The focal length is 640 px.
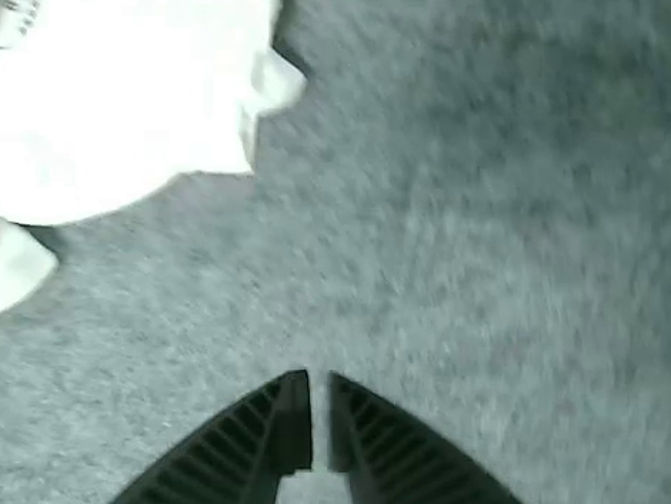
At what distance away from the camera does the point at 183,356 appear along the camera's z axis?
230mm

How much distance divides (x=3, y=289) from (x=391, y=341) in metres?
0.128

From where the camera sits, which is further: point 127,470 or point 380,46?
point 127,470

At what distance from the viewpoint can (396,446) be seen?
106 millimetres

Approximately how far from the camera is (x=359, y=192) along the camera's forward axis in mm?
211

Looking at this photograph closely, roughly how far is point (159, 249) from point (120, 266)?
0.050ft

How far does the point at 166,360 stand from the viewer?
0.757 feet

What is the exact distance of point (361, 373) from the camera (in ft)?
0.740

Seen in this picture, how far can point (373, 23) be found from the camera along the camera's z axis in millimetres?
198

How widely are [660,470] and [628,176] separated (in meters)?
0.107

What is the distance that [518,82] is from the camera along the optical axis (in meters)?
0.199

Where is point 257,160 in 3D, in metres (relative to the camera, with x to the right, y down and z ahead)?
(-0.025, -0.030, 0.211)

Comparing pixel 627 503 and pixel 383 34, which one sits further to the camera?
pixel 627 503

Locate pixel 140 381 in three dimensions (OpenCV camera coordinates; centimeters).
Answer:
(-7.1, 4.7, 23.4)

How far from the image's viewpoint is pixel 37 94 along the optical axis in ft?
0.621

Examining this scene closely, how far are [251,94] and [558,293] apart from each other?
118mm
